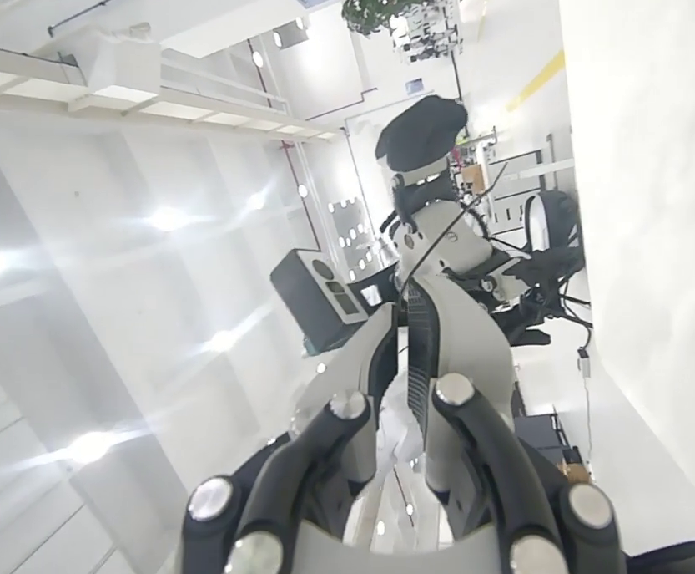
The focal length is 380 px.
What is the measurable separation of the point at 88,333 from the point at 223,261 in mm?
1762

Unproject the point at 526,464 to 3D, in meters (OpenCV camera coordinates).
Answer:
(0.035, 0.034, 0.066)

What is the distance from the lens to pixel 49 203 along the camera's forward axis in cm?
414.2

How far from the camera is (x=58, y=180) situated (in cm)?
427.2

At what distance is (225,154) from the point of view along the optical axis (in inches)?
233.85

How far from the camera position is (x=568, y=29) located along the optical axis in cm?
42.7

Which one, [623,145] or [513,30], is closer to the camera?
[623,145]

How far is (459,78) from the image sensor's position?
5.766 meters

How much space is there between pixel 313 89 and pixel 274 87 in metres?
0.690

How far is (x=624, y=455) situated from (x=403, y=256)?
10.952ft

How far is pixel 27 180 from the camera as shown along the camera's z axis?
4.064 metres

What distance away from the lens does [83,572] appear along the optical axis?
148.39 inches

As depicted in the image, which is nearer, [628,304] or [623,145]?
[623,145]

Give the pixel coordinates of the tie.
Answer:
(449,225)

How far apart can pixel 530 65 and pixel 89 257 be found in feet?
15.155

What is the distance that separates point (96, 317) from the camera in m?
4.129

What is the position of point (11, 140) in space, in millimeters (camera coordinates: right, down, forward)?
(-3102, -1358, 4080)

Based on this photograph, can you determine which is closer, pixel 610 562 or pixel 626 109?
pixel 610 562
